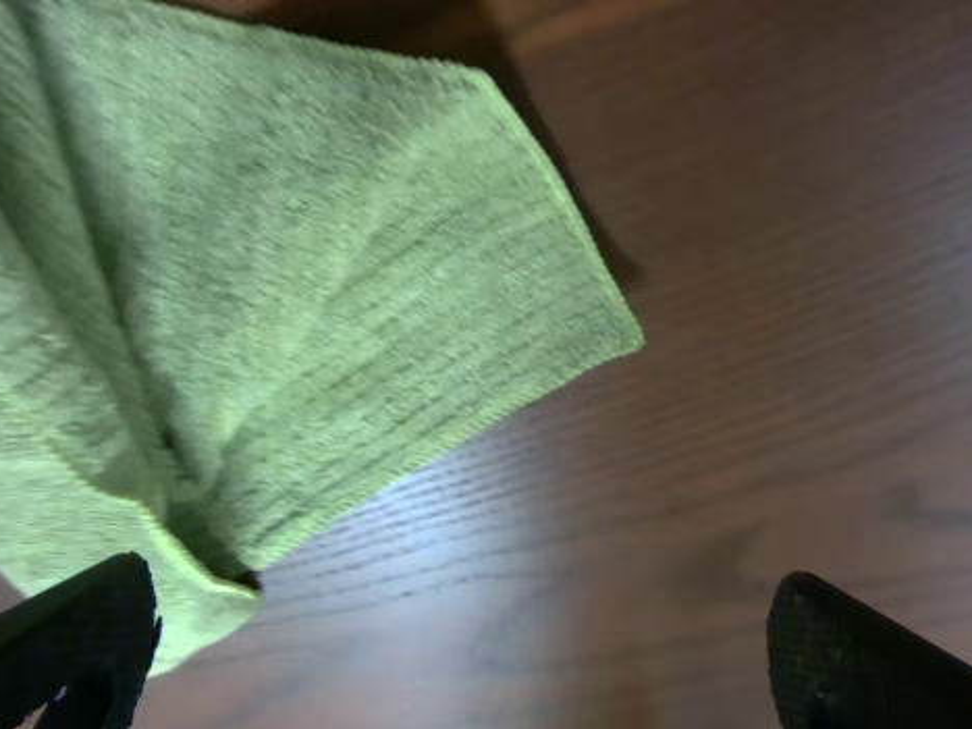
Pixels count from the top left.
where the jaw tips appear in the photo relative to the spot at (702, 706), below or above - above
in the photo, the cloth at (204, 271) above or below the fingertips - above
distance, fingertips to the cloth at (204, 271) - 5 inches
